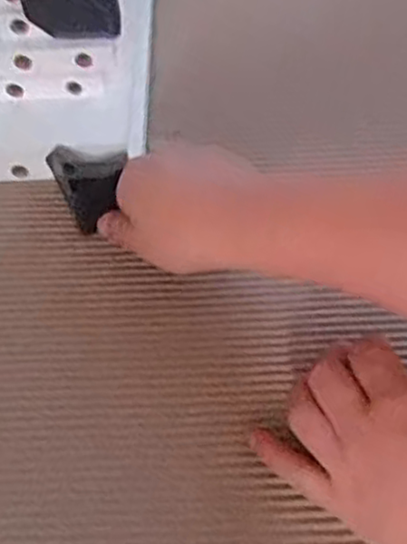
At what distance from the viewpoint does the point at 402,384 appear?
33.5 cm

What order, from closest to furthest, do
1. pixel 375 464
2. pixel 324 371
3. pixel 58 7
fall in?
pixel 375 464 < pixel 324 371 < pixel 58 7

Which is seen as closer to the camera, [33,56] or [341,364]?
[341,364]

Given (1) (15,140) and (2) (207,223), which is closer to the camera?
(2) (207,223)

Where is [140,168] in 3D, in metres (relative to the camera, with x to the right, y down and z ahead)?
(-0.035, -0.058, 0.407)

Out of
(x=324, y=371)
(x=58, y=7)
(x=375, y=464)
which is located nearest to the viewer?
(x=375, y=464)

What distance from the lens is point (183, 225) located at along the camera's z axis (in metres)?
0.389

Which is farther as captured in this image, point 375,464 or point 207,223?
point 207,223

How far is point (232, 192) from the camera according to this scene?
36.8cm

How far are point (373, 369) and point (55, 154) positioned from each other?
0.252 metres

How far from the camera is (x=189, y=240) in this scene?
388mm

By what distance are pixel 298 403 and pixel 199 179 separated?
0.127 meters

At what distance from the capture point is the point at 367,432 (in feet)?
1.074

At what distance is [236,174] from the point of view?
374 mm

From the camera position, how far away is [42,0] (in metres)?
0.456

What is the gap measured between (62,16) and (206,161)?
0.513 feet

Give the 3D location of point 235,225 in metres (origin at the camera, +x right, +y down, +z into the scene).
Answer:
(0.016, -0.024, 0.367)

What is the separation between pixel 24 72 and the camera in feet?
1.580

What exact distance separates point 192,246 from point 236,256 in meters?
0.028

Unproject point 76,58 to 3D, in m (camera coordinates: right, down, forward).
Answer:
(-0.082, -0.138, 0.479)

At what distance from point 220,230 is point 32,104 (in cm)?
18.7

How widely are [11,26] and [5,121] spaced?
2.32 inches

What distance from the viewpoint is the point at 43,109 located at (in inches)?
19.14
